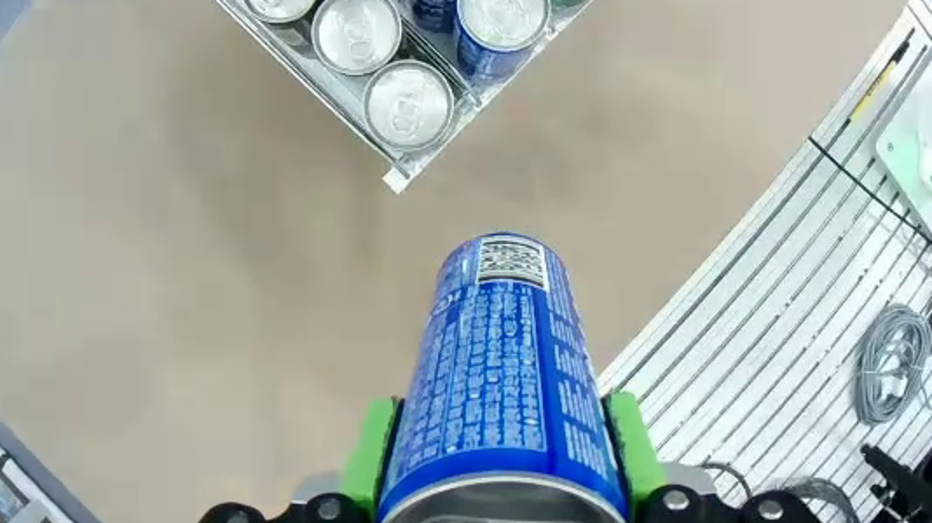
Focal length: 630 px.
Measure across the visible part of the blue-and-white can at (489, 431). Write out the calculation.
Actual size ~ 4.3 cm
Edges: (397, 431), (608, 431)
Size in the image = 608 - 397 = 211 px
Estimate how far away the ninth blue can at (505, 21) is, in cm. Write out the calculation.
Actual size ~ 5.0 cm
Edges: (458, 21), (548, 21)
Size in the image = 548 - 458 = 90 px
Distance from the camera = focal length * actual size / size in the image = 630 * 5.0 / 90 = 35.0 cm
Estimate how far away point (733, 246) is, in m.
0.657
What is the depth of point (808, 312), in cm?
67.5
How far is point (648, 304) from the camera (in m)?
0.507
